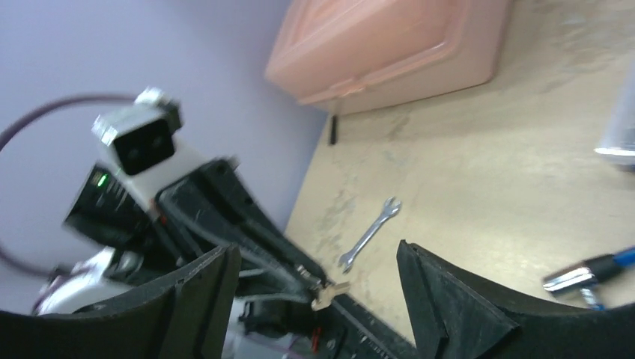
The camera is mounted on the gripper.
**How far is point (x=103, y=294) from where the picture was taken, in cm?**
37.3

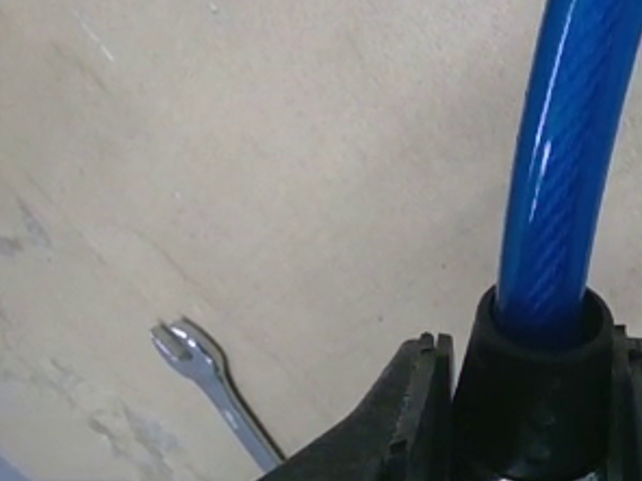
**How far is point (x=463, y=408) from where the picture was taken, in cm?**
13.4

